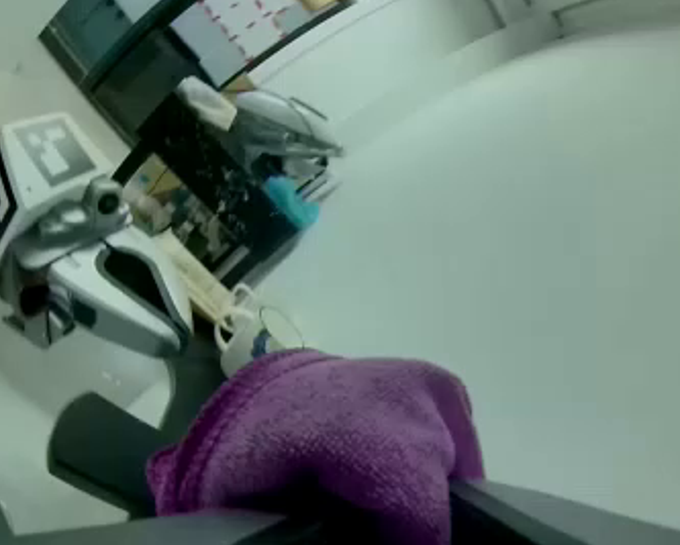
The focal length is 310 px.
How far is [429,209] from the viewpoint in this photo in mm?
493

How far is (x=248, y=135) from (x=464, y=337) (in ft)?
3.659

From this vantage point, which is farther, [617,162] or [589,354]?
[617,162]

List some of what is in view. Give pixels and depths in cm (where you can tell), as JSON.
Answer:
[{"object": "cloth", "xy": [342, 450], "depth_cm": 6.9}, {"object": "faucet", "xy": [101, 450]}]

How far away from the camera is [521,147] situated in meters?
0.457

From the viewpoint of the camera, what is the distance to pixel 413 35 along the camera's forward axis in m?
1.871

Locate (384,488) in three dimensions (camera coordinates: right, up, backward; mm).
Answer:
(9, -53, -64)

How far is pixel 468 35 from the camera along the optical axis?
1.796m

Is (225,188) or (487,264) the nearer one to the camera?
(487,264)

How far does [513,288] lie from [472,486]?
20.7 centimetres

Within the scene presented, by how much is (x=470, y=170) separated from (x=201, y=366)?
0.528 meters

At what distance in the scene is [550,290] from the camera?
0.685 ft

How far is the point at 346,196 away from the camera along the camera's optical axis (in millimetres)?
1003

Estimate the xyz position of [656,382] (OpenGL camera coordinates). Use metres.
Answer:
(0.170, -0.056, -0.104)

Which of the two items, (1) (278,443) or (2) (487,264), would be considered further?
(2) (487,264)

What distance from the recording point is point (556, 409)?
140 millimetres

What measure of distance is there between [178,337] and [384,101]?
2.074 metres

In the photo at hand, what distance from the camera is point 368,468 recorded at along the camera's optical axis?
0.066m
